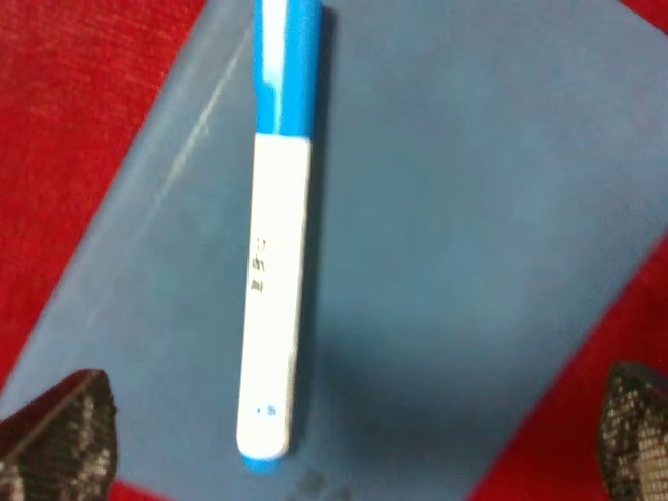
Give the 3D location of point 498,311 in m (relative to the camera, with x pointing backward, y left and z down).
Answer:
(-0.212, -0.055, 0.020)

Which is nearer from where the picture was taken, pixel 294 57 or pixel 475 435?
pixel 294 57

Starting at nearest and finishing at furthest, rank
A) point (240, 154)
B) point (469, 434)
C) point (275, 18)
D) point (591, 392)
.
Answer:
point (275, 18) → point (240, 154) → point (469, 434) → point (591, 392)

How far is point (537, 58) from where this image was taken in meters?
0.19

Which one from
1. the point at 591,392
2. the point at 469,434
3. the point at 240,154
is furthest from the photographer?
the point at 591,392

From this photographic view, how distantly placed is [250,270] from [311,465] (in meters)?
0.08

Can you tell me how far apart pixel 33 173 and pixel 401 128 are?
0.12 meters

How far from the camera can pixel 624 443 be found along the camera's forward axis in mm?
115

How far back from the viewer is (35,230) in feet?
0.68

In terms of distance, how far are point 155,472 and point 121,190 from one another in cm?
9.5

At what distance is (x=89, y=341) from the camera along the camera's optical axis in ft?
0.67

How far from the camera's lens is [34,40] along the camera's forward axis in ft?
0.63

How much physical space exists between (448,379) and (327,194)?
0.250ft

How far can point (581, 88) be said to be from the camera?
19.5 cm

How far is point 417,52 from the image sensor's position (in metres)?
0.19

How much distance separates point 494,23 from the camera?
18.8 cm

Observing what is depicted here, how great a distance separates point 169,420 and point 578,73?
169 mm

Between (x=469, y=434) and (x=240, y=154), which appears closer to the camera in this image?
(x=240, y=154)

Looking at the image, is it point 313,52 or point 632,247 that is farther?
point 632,247

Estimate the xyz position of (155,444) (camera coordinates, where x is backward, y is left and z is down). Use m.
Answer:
(-0.213, 0.059, 0.064)

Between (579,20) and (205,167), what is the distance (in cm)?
11.9

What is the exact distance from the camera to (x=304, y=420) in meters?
0.22

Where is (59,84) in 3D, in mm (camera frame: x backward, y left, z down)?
(-197, 84, -51)
